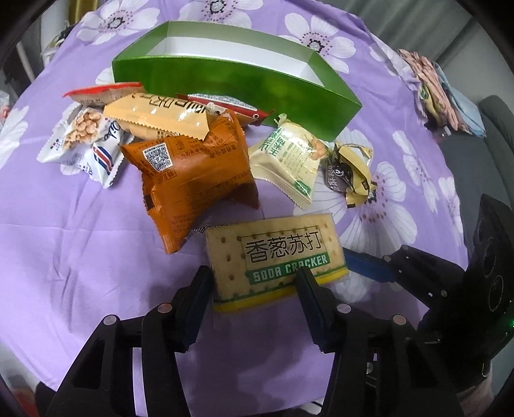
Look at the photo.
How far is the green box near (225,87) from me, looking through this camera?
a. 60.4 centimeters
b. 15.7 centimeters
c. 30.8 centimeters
b
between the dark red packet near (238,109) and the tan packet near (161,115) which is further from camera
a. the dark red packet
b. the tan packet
a
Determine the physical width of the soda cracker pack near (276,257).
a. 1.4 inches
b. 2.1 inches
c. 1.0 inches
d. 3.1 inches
b
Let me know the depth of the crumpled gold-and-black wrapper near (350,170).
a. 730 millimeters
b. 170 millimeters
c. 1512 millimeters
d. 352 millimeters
b
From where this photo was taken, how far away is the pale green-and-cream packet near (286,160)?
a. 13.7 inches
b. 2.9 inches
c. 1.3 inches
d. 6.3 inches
d
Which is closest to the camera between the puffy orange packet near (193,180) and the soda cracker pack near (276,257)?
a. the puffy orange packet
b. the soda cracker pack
a
